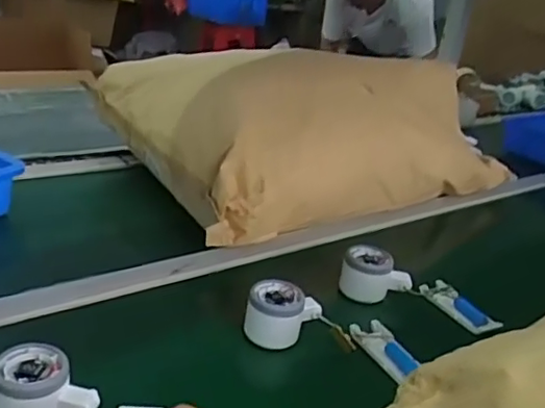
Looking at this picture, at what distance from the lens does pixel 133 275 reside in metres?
0.74

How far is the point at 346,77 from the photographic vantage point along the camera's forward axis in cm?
98.0

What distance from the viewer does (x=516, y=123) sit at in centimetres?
143.2

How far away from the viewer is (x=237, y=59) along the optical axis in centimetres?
94.8

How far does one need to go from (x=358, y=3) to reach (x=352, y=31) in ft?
0.45

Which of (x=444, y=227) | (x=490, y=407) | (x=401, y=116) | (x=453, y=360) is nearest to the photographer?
(x=490, y=407)

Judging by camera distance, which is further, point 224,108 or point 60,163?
point 60,163

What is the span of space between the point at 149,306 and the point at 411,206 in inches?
17.95

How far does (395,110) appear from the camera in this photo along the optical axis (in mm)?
987

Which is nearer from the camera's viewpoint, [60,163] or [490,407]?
[490,407]

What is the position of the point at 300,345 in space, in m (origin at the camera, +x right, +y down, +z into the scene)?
(0.030, 0.149, 0.663)

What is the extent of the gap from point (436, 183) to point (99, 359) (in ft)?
1.92

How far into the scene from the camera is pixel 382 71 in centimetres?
103.9

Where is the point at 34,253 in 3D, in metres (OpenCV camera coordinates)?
(-0.310, 0.065, 0.807)

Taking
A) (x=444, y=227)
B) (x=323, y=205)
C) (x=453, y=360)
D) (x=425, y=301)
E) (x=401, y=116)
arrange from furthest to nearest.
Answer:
(x=444, y=227) > (x=401, y=116) > (x=323, y=205) > (x=425, y=301) > (x=453, y=360)

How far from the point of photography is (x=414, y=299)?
0.80 m

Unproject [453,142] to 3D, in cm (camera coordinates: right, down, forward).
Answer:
(29.2, -10.0, 102.0)

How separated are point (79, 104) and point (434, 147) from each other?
2.292ft

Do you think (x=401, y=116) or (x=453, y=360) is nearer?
(x=453, y=360)

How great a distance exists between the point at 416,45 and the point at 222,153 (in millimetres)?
1877

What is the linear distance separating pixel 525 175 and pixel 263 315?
796 mm

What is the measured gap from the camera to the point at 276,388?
2.166 ft

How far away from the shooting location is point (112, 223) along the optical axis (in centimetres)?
89.6
